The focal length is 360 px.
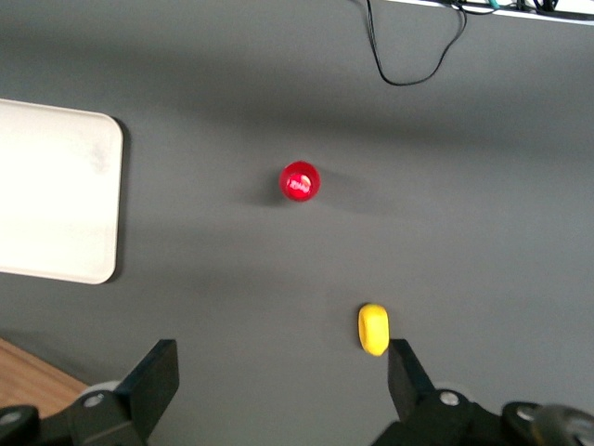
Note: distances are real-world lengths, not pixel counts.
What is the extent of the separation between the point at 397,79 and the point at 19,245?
64.7 centimetres

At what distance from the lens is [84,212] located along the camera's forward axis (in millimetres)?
560

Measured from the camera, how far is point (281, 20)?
0.517 m

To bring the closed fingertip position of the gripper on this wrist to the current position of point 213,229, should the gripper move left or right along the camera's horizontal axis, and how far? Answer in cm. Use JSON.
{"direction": "left", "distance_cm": 13.0}

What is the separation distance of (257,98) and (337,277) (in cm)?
30.4

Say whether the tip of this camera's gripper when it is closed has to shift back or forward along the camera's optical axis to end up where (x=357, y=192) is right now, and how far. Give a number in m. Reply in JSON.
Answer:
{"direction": "forward", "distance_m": 0.403}

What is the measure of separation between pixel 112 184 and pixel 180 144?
0.408ft

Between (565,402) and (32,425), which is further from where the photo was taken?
(565,402)

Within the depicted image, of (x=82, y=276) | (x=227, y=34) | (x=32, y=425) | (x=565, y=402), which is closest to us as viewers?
(x=32, y=425)

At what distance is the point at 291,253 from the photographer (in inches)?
22.58

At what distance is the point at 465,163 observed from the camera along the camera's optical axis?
552 millimetres

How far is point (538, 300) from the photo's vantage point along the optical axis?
588 mm

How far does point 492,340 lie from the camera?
599 millimetres

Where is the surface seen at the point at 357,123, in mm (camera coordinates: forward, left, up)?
(541, -85, 152)

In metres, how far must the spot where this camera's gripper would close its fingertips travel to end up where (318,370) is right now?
0.494

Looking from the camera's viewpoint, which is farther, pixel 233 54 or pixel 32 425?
pixel 233 54

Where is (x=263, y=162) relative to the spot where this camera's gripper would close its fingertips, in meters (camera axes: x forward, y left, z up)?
(0.395, 0.049, 0.147)

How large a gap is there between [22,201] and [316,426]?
61.2 cm

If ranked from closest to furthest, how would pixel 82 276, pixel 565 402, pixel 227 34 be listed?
pixel 227 34 < pixel 82 276 < pixel 565 402

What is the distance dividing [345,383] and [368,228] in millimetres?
272

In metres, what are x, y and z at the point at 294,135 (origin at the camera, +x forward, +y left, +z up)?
(0.544, 0.010, 0.134)

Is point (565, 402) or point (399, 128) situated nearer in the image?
point (399, 128)

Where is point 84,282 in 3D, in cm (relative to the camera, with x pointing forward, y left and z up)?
(58.1, 35.4, -9.8)

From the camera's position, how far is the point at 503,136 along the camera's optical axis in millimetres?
545

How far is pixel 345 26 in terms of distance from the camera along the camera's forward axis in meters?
0.519

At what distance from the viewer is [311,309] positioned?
589 millimetres

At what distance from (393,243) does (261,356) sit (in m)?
0.290
